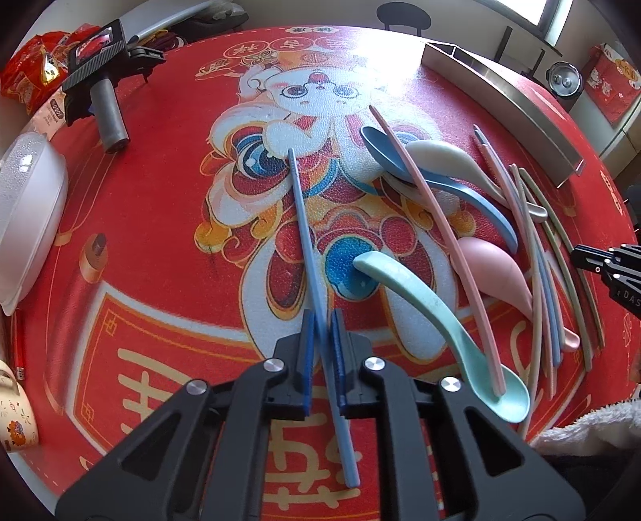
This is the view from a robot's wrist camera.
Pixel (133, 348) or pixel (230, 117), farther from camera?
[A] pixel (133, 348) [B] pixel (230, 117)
[B] pixel (230, 117)

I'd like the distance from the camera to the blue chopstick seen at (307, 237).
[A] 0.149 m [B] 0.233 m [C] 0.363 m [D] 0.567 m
[A] 0.149 m

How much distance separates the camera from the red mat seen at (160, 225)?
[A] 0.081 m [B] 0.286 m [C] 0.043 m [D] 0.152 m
[D] 0.152 m

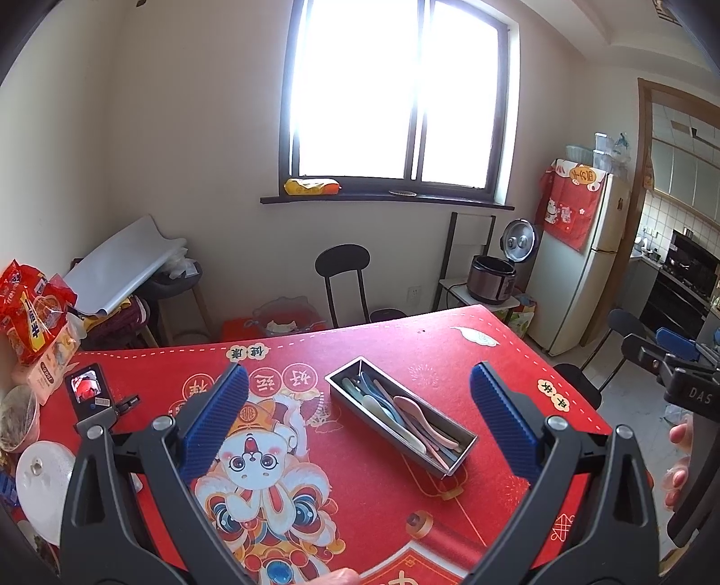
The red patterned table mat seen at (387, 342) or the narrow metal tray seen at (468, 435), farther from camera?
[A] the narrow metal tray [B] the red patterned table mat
[B] the red patterned table mat

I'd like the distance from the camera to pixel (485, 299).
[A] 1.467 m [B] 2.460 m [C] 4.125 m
[A] 1.467 m

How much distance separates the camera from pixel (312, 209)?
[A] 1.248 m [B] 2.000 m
[A] 1.248 m

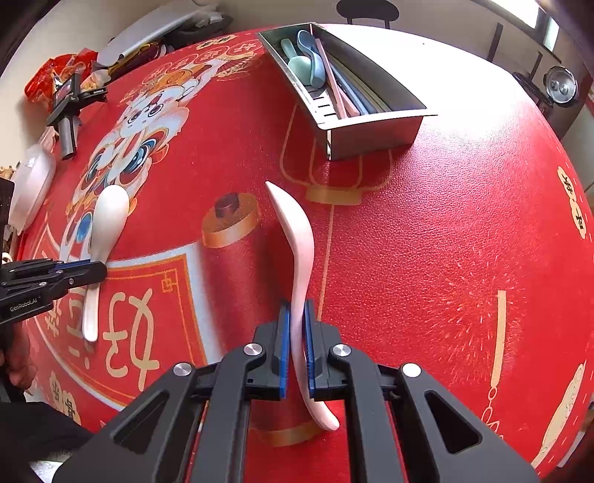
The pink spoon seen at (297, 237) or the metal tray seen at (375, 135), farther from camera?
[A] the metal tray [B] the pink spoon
[A] the metal tray

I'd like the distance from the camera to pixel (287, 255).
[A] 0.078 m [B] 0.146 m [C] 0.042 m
[B] 0.146 m

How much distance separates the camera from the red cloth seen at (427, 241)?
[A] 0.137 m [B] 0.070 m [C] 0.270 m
[A] 0.137 m

